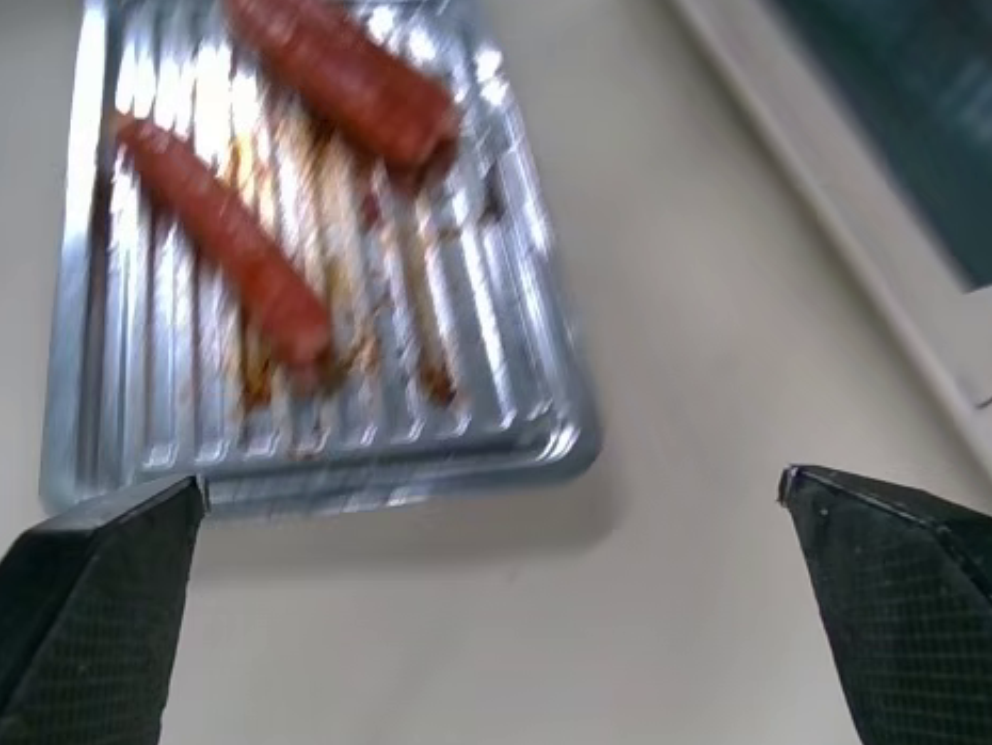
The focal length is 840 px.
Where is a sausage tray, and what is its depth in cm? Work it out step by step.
Location: (459, 389)
Edge pixels: (61, 238), (550, 228)
Size in pixels = √((550 − 61)² + (238 − 228)²) = 489 px
Real size ≈ 14.6 cm
Distance = focal length × real size ÷ size in pixels = 840 × 14.6 ÷ 489 = 25.1 cm
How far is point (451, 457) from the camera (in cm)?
22.8
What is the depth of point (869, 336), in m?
0.278
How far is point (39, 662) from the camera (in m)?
0.061
